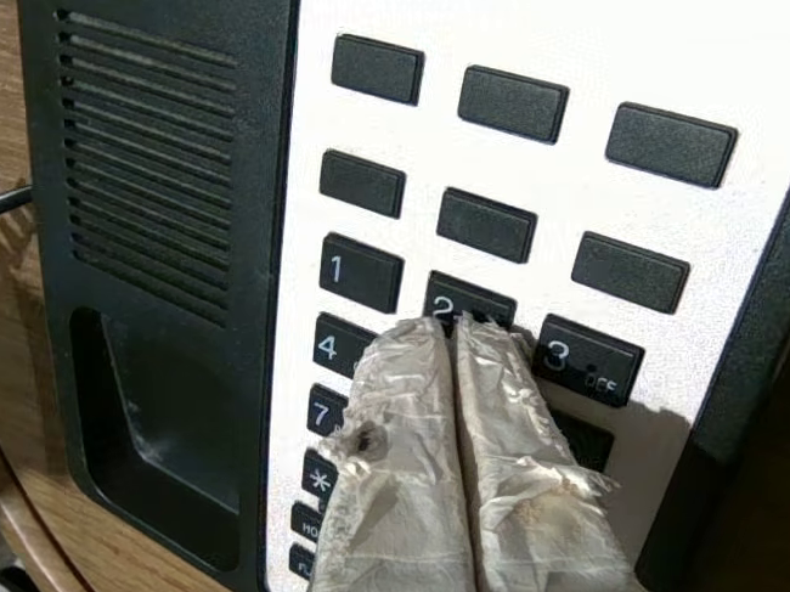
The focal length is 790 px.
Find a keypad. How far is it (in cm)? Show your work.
Pixel: (588, 361)
Endpoints: (537, 343), (633, 380)
Apparent size = √((633 - 537)² + (380 - 343)²) = 103 px
Actual size ≈ 1.5 cm
Distance from the camera = focal length · actual size / apparent size = 790 · 1.5 / 103 = 11.5 cm
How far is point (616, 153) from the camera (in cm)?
10.1
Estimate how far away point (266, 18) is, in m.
0.12
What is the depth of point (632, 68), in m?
0.10
